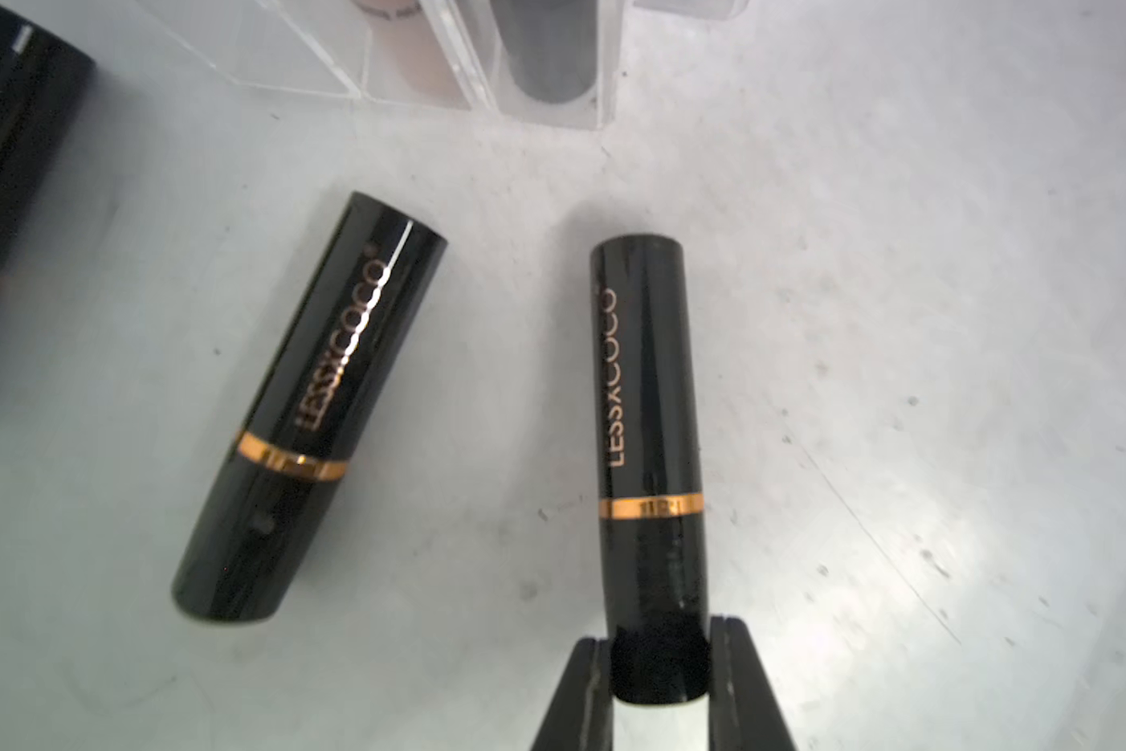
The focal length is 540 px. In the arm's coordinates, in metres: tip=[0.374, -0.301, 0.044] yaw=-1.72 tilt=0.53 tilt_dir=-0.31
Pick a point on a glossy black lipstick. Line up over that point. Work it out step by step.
Glossy black lipstick: at (646, 413)
Going straight down, the gripper lands at: (629, 656)
Offset right in the image ≈ 0.003 m
Offset up in the image ≈ 0.040 m
Image right, in the arm's axes = (cos(yaw), sin(yaw)) = (cos(-1.72), sin(-1.72)) = (-0.149, -0.989)
Image up, in the arm's axes = (-sin(yaw), cos(yaw)) = (0.989, -0.149)
Move = offset right * image right + offset up * image up = 0.003 * (-0.149, -0.989) + 0.040 * (0.989, -0.149) = (0.039, -0.009) m
New position = tip + move = (0.374, -0.301) + (0.039, -0.009) = (0.413, -0.310) m
Distance to move = sqrt(0.039^2 + (-0.009)^2) = 0.040 m
Already lined up (within 0.02 m)? 0.040 >= 0.02, so no
